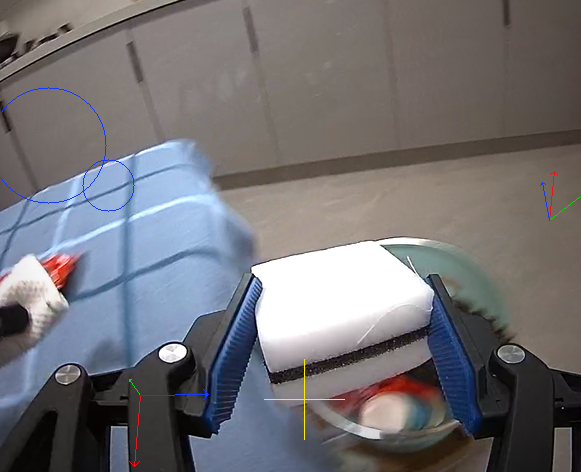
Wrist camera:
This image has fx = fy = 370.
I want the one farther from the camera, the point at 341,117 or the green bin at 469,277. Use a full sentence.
Comparing the point at 341,117 with the green bin at 469,277, the object at greater depth is the point at 341,117.

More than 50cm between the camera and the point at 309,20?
Yes.

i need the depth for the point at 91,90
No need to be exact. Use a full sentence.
The estimated depth of the point at 91,90 from the camera is 120cm.

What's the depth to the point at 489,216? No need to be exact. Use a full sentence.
Seen from the camera, the point at 489,216 lies at a depth of 99cm.

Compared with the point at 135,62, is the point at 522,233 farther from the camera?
No.

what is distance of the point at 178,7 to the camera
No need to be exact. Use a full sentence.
The point at 178,7 has a depth from the camera of 100cm.

